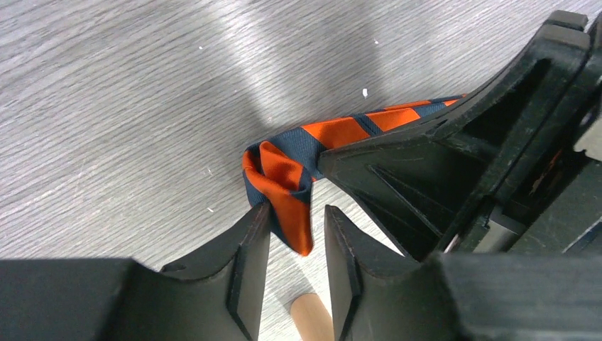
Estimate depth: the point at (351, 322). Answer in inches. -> It's 2.7 inches away.
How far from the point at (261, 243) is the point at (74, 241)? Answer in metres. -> Roughly 0.109 metres.
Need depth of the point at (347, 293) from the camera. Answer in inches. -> Depth: 2.8 inches.
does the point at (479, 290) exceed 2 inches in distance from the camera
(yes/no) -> No
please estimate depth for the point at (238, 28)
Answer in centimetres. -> Maybe 15.0 centimetres.
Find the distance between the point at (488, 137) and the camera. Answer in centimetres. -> Somewhere near 10.0 centimetres.
